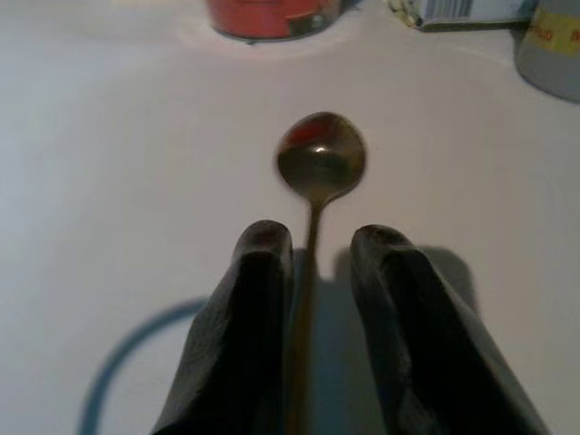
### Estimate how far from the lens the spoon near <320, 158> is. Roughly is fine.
Close to 18 cm.

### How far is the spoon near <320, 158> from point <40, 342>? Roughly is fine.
roughly 13 cm

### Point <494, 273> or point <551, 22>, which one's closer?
Point <494, 273> is closest.

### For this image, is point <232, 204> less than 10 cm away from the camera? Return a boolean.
false

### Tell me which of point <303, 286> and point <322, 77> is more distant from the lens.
Farther: point <322, 77>

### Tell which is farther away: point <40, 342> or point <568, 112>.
point <568, 112>

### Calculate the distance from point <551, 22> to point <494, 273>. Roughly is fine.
I'd say 15 cm.

